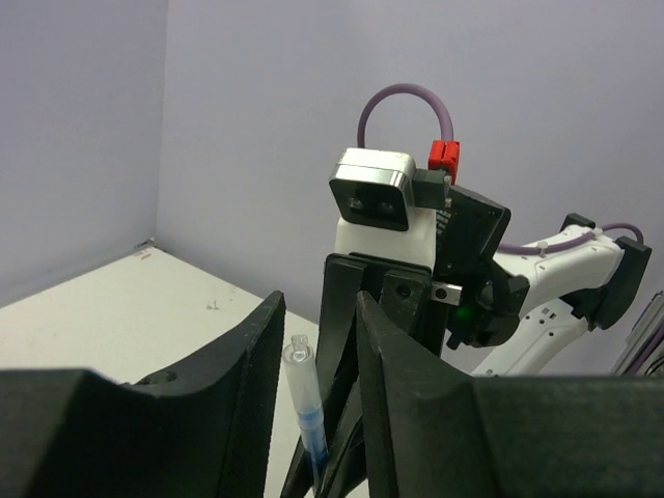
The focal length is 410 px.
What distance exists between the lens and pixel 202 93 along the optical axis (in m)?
0.856

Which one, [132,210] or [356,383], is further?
[132,210]

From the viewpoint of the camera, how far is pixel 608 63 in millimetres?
582

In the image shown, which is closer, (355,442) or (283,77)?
(355,442)

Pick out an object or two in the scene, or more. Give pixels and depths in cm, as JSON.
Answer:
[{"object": "pen", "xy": [302, 390], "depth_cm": 14.9}]

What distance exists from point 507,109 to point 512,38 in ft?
0.339

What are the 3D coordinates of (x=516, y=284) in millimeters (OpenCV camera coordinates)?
(152, 28, 345)

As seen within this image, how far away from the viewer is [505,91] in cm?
64.3

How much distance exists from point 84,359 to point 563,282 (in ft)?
2.242

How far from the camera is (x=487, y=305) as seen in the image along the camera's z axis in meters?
0.322

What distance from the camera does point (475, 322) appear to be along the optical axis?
12.58 inches

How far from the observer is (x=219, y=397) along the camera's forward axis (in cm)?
6.3

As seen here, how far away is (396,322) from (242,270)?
2.615 ft

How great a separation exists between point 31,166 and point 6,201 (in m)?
0.071

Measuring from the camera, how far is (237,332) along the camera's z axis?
105mm

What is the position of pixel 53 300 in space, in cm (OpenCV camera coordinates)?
(-52.1, 8.8, 73.2)

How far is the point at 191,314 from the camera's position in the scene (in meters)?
0.792

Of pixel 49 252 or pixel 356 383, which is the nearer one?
pixel 356 383
